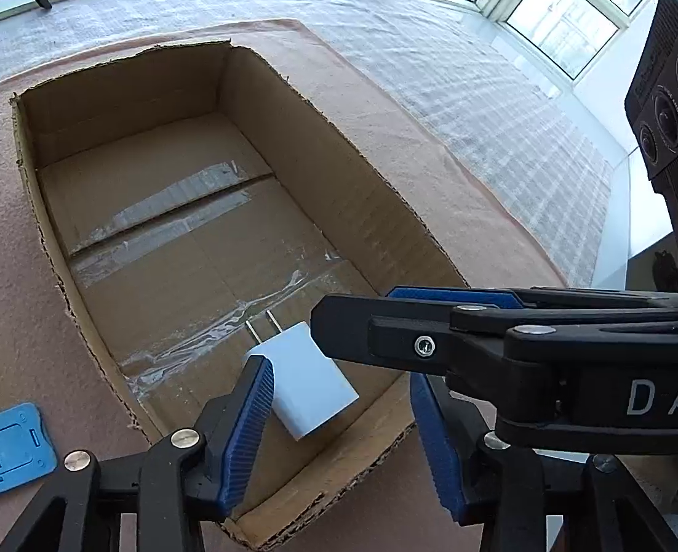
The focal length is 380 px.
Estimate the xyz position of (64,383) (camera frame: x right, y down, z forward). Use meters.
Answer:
(-0.142, 0.057, 0.153)

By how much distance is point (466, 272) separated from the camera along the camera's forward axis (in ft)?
0.995

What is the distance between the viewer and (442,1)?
948mm

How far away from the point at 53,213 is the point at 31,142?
5.1 cm

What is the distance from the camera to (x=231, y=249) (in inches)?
8.81

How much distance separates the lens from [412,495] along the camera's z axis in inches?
7.77

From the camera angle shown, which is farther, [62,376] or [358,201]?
[358,201]

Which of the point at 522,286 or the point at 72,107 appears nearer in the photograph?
the point at 72,107

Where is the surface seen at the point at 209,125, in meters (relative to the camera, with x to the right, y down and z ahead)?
(-0.099, -0.114, 0.262)

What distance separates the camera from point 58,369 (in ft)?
0.508

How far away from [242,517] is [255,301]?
0.119 m

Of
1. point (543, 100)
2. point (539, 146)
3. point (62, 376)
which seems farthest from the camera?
point (543, 100)

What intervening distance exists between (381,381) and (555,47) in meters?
1.571

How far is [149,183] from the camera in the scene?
22.0 centimetres

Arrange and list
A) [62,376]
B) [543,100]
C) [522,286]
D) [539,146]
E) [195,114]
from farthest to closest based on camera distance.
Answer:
[543,100]
[539,146]
[522,286]
[195,114]
[62,376]

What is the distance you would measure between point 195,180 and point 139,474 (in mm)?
209

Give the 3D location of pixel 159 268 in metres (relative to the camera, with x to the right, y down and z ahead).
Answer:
(-0.103, -0.004, 0.199)

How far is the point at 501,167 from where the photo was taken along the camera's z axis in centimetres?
45.6

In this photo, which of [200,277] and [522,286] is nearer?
[200,277]

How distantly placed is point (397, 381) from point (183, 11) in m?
0.495

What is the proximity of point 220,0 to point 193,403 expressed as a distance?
53.3cm

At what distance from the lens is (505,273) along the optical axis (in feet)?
1.086

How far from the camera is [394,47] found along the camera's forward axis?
0.538 metres
